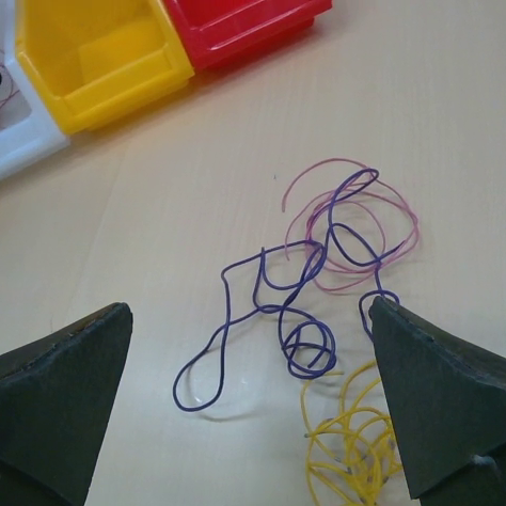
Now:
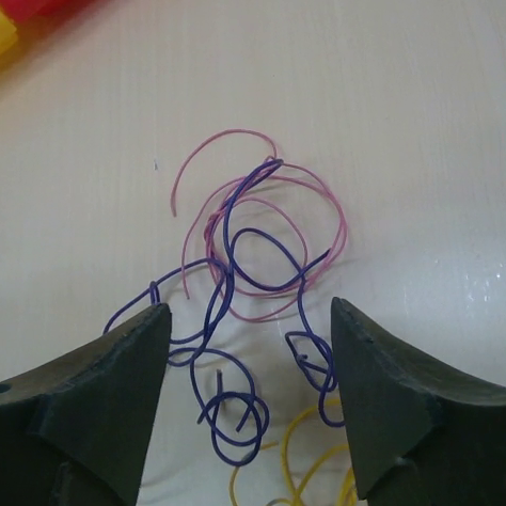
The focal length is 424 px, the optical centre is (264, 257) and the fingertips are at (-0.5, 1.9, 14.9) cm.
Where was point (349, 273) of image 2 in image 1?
[416, 270]
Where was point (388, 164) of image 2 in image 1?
[458, 194]
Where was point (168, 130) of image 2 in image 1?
[288, 154]
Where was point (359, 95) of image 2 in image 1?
[441, 145]
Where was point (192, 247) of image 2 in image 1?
[294, 233]
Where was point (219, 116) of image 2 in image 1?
[329, 148]
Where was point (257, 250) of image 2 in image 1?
[344, 240]
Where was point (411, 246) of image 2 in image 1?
[469, 253]
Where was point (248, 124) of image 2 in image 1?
[350, 156]
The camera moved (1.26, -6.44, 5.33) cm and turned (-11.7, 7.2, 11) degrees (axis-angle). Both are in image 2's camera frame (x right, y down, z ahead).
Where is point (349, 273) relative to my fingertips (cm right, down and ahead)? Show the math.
Same point in image 1: (416, 270)
Lens distortion: small
With the camera's turn undone = (416, 270) rotated by (11.7, -7.2, -11) degrees = (352, 160)
Shift in y = 160 - 273 = -113 px
Pixels from centre = 160 - 257 = -97 px
Depth = (focal length × move down - pixels from centre × move ahead) / shift = (424 × (-6.44) - (-97) × 5.33) / (-113) = (-2730.56 - (-517.01)) / (-113) = -2213.55 / (-113) = 19.6 cm
Right of the camera = (x - centre x) × depth / focal length = (349 - 264) × 19.6 / 424 = 3.9 cm
Down from the camera = (y - centre y) × depth / focal length = (273 - 257) × 19.6 / 424 = 0.7 cm
Offset = (right, down, depth) - fingertips = (3.9, 0.7, 19.6) - (-0.5, 1.9, 14.9) = (4.4, -1.2, 4.7) cm
Is that point where the fingertips would close? no
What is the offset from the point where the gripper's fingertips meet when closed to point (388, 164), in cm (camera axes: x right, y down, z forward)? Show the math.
Same point in image 1: (458, 194)
Lens distortion: small
With the camera's turn undone = (458, 194) rotated by (11.7, -7.2, -11) degrees = (383, 75)
Shift in y = 75 - 164 = -89 px
Pixels from centre = 75 - 257 = -182 px
Depth = (focal length × move down - pixels from centre × move ahead) / shift = (424 × (-6.44) - (-182) × 5.33) / (-89) = (-2730.56 - (-970.06)) / (-89) = -1760.5 / (-89) = 19.8 cm
Right of the camera = (x - centre x) × depth / focal length = (388 - 264) × 19.8 / 424 = 5.8 cm
Down from the camera = (y - centre y) × depth / focal length = (164 - 257) × 19.8 / 424 = -4.3 cm
Offset = (right, down, depth) - fingertips = (5.8, -4.3, 19.8) - (-0.5, 1.9, 14.9) = (6.3, -6.2, 4.9) cm
Is that point where the fingertips would close? no
